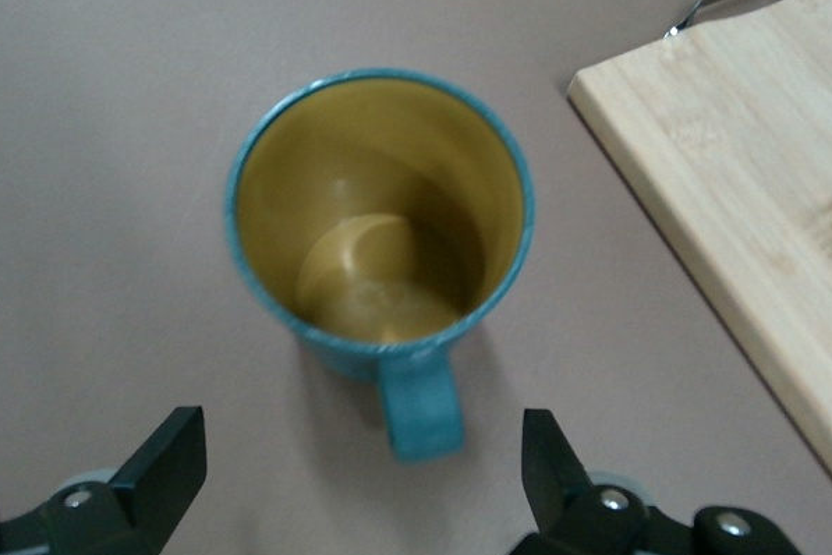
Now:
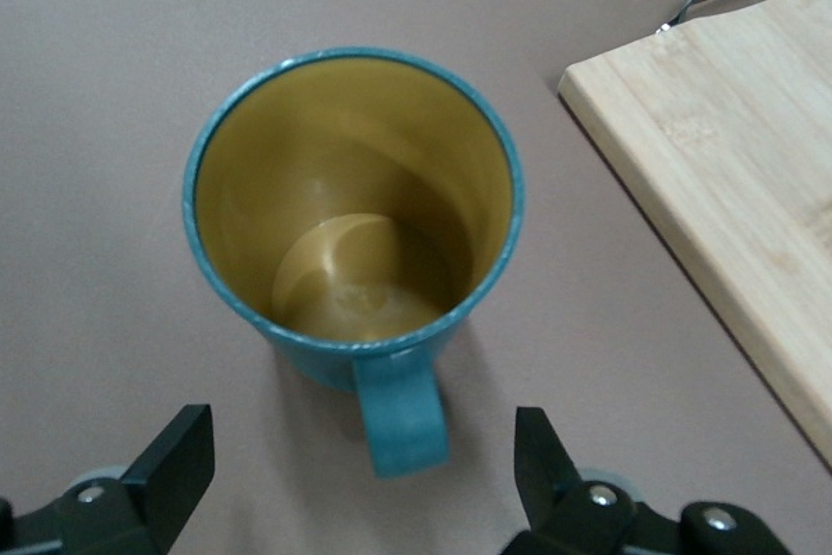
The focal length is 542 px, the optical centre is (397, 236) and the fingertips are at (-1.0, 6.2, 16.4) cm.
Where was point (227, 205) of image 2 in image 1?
[260, 212]
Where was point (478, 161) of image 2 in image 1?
[493, 173]
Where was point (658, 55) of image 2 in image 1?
[665, 59]
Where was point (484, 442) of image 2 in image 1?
[494, 429]
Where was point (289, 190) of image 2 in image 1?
[314, 194]
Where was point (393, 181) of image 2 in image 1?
[410, 186]
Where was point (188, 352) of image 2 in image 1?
[217, 344]
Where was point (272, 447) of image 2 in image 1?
[296, 432]
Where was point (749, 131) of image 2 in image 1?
[751, 135]
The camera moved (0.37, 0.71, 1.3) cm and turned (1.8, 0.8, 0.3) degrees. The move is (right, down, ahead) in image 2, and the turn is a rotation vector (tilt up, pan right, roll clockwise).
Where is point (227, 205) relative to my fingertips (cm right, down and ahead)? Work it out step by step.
Match in image 1: (260, 212)
Lens distortion: small
Without the rotation = (260, 212) rotated by (-1.8, -0.8, -0.3) degrees = (252, 230)
Parallax in x = 252 − 227 = 25 px
Pixels from centre = 252 − 397 = -145 px
Depth = (focal length × move right − pixels from centre × move ahead) / parallax = (542 × 0.37 − (-145) × 1.3) / 25 = (200.54 − (-188.5)) / 25 = 389.04 / 25 = 15.6 cm
Right of the camera = (x − centre x) × depth / focal length = (227 − 397) × 15.6 / 542 = -4.9 cm
Down from the camera = (y − centre y) × depth / focal length = (205 − 236) × 15.6 / 542 = -0.9 cm
From the fingertips = (right, down, depth) − fingertips = (-4.9, -0.9, 15.6) − (-1.0, 6.2, 16.4) = (-3.9, -7.1, -0.8) cm
Between the fingers? no
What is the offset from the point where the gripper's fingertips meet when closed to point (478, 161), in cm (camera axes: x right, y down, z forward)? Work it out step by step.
Match in image 1: (493, 173)
Lens distortion: small
Without the rotation = (493, 173) rotated by (-1.8, -0.8, -0.3) degrees = (485, 190)
Parallax in y = 190 − 161 = 29 px
Pixels from centre = 190 − 236 = -46 px
Depth = (focal length × move down − pixels from centre × move ahead) / parallax = (542 × 0.71 − (-46) × 1.3) / 29 = (384.82 − (-59.8)) / 29 = 444.62 / 29 = 15.3 cm
Right of the camera = (x − centre x) × depth / focal length = (478 − 397) × 15.3 / 542 = 2.3 cm
Down from the camera = (y − centre y) × depth / focal length = (161 − 236) × 15.3 / 542 = -2.1 cm
From the fingertips = (right, down, depth) − fingertips = (2.3, -2.1, 15.3) − (-1.0, 6.2, 16.4) = (3.3, -8.3, -1.1) cm
Between the fingers? no
